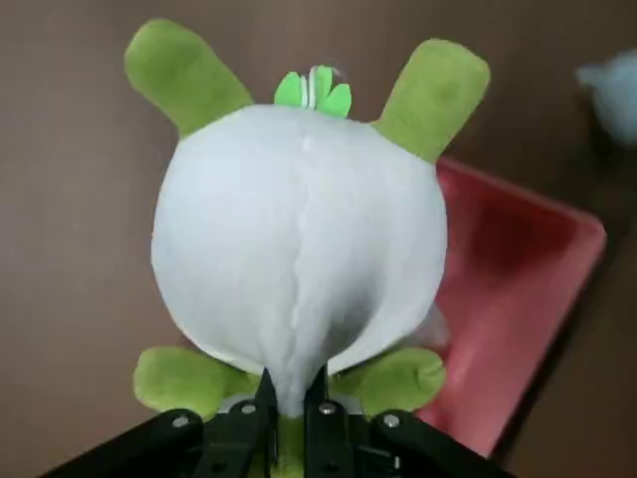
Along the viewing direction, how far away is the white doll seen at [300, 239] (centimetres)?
about 13.3 centimetres

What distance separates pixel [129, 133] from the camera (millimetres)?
about 422 millimetres

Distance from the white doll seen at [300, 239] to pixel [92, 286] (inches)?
about 16.4 inches

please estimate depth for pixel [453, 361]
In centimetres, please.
about 43.2 centimetres

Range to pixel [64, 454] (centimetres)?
about 48.7 centimetres

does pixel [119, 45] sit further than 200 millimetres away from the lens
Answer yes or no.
yes

